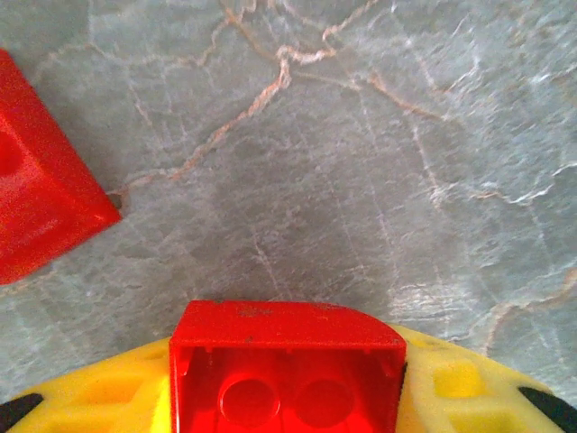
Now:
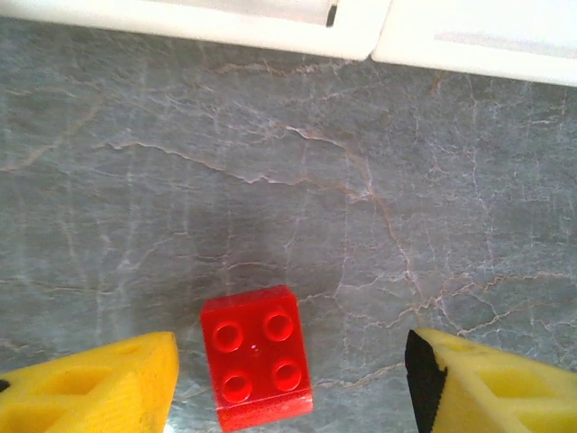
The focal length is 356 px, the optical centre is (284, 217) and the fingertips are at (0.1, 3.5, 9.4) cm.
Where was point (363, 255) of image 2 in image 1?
out of view
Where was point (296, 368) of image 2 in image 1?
out of view
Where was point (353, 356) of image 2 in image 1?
[163, 127]
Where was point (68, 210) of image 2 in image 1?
out of view
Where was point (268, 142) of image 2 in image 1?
out of view
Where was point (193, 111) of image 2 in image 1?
out of view
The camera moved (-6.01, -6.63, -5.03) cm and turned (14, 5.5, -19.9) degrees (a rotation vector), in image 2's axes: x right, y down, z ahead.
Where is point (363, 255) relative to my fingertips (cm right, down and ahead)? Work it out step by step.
Same point in image 1: out of view, so can't triangulate
Depth ≈ 14.1 cm
Right of the camera = (x - centre x) · depth / focal length = (363 - 284) · 14.1 / 356 = 3.1 cm
Down from the camera = (y - centre y) · depth / focal length = (255 - 217) · 14.1 / 356 = 1.5 cm
Offset = (right, down, depth) - fingertips = (3.1, 1.5, 14.1) - (0.1, 3.5, 9.4) = (3.0, -2.0, 4.7) cm
Would closing now pinch that exact spot? no
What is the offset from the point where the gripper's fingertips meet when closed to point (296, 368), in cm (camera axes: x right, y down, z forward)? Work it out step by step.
Same point in image 1: out of view, so can't triangulate
Depth ≈ 11.3 cm
Right of the camera = (x - centre x) · depth / focal length = (296 - 284) · 11.3 / 356 = 0.4 cm
Down from the camera = (y - centre y) · depth / focal length = (368 - 217) · 11.3 / 356 = 4.8 cm
Offset = (right, down, depth) - fingertips = (0.4, 4.8, 11.3) - (0.1, 3.5, 9.4) = (0.3, 1.3, 1.9) cm
Would closing now pinch that exact spot? no
